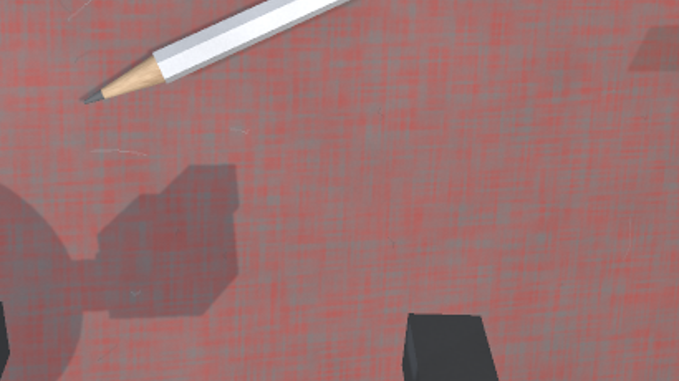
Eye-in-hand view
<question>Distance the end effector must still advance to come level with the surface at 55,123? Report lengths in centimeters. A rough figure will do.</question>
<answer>Approx. 10 cm.</answer>
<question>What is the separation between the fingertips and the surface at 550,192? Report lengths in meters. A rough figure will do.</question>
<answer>Approx. 0.17 m.</answer>
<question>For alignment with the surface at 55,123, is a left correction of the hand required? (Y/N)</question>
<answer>Y.</answer>
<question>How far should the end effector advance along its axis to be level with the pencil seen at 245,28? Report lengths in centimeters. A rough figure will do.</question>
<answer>Approx. 11 cm.</answer>
